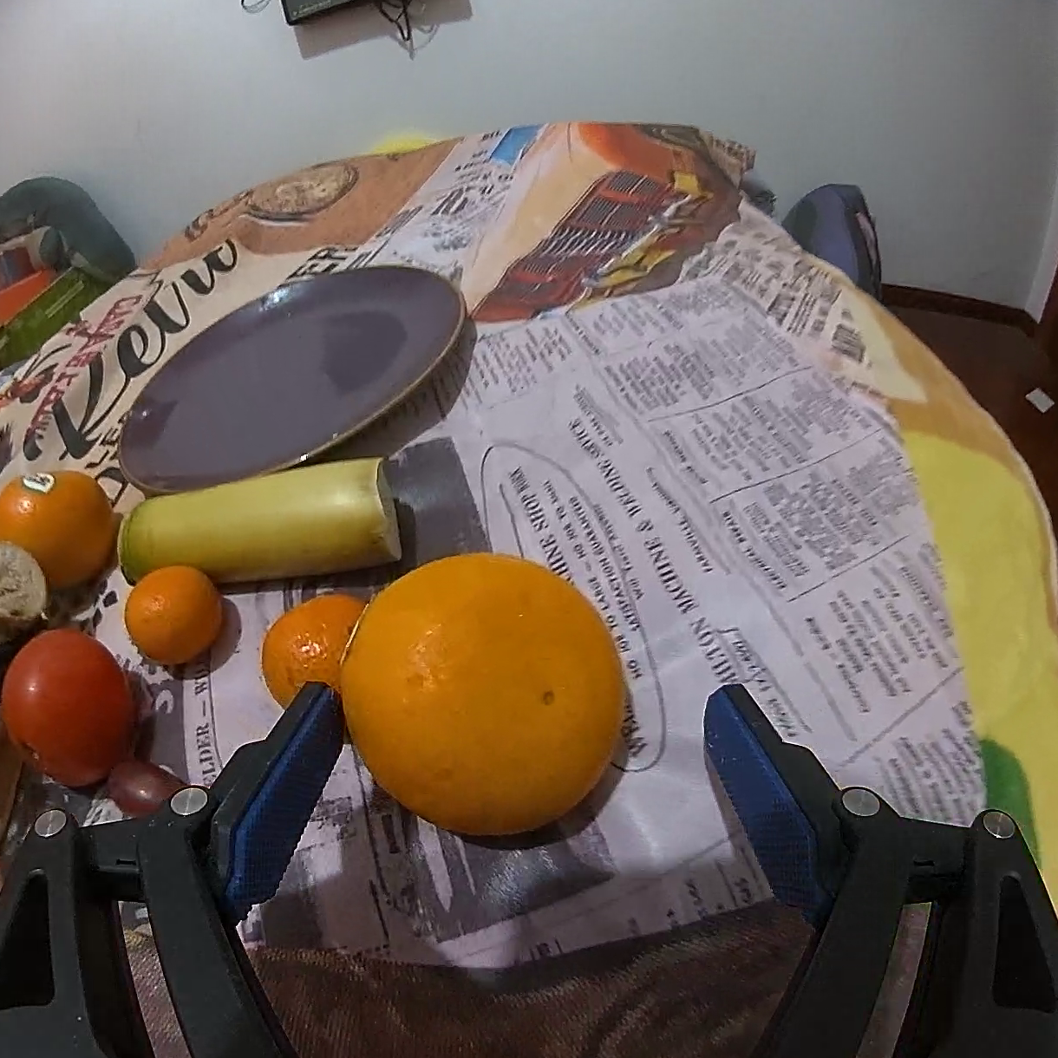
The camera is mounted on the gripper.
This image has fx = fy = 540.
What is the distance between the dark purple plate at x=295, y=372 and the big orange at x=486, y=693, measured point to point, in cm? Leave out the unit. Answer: 23.0
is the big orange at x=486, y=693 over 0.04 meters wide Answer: yes
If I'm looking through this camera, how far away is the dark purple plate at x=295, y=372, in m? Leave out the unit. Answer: 0.254
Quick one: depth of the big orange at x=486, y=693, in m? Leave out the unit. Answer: 0.093
